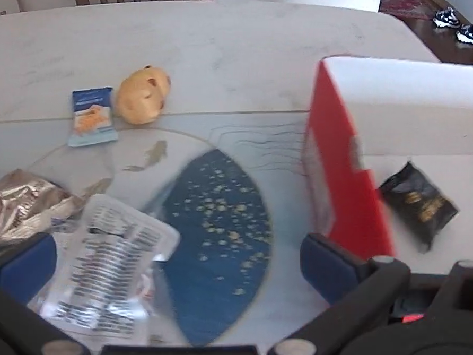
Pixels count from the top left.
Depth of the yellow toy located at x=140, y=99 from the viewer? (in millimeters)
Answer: 371 mm, roughly.
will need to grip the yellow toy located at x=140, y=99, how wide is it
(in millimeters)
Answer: It's about 46 mm across.
